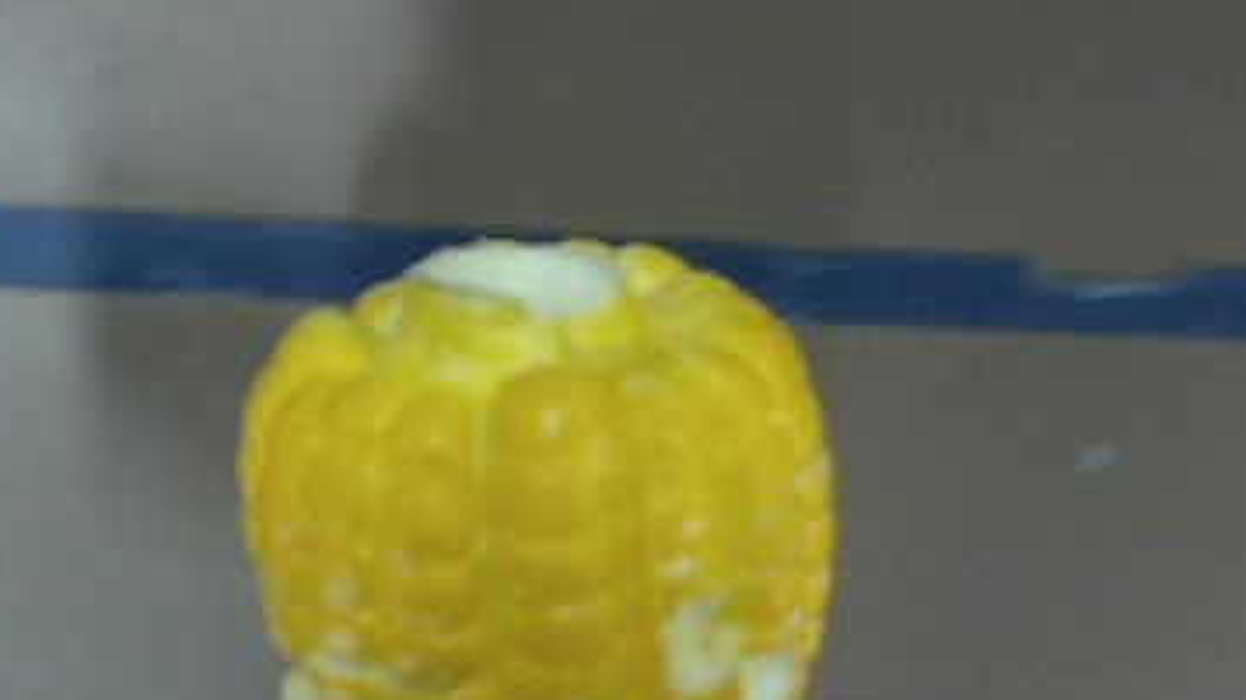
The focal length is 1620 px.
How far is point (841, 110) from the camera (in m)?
0.196
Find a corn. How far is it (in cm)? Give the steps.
Position in the image: (537, 474)
Edge pixels: (281, 647), (817, 647)
Span in the image = 817 - 281 = 536 px
Actual span: about 4.7 cm
Depth = focal length * actual span / span in the image = 1620 * 4.7 / 536 = 14.2 cm
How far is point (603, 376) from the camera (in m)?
0.142
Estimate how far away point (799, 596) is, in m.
0.142
